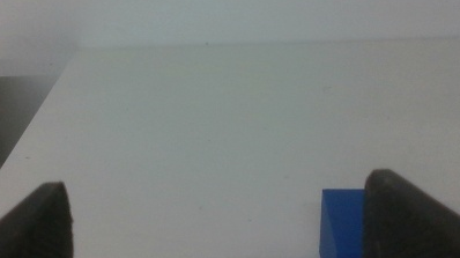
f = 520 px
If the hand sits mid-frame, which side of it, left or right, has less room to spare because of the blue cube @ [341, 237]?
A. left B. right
B

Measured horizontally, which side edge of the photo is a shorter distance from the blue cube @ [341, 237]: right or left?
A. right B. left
A

